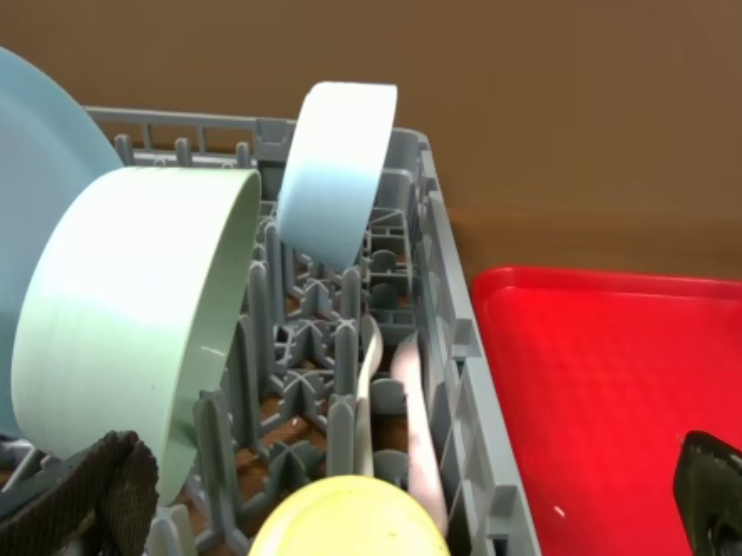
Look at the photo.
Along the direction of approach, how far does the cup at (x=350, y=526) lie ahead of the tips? 3.3 centimeters
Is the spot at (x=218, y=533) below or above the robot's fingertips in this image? below
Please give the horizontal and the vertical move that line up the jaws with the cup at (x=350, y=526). left: 1.7 centimeters, down: 5.9 centimeters
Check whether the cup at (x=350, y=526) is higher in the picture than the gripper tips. no
